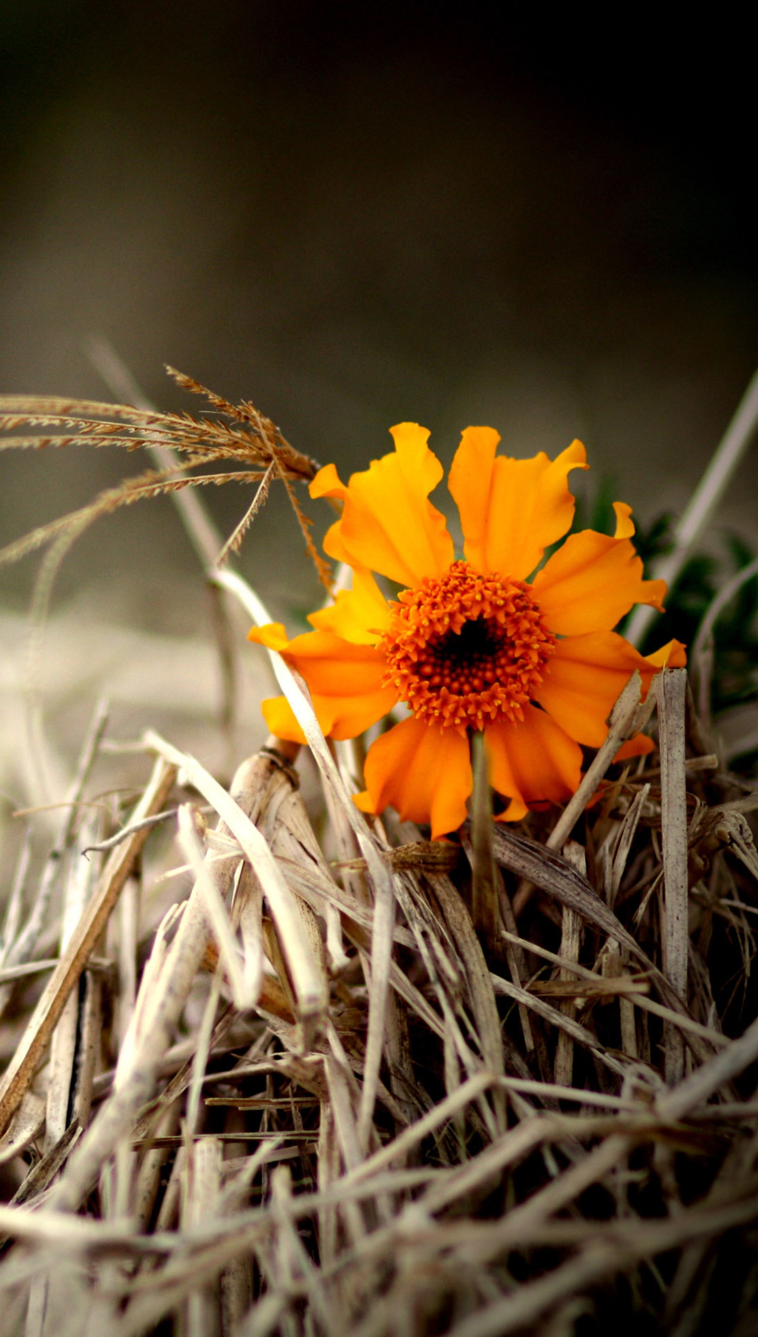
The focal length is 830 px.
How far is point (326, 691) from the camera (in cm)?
9.0
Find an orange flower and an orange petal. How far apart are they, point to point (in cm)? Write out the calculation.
Orange flower: at (471, 627), depth ≈ 8.7 cm
Orange petal: at (391, 512), depth ≈ 8.8 cm
Offset in the image plane ≈ 1.5 cm
Depth offset = 8.8 - 8.7 = 0.1 cm
Total distance = √(offset in the image plane² + depth offset²) = √(1.5² + 0.1²) = 1.5 cm
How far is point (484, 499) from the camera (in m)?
0.087
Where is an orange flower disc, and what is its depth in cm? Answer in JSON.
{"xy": [467, 649], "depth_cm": 8.6}
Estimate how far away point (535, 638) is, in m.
0.086
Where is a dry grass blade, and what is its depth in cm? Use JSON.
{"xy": [674, 849], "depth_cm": 8.5}
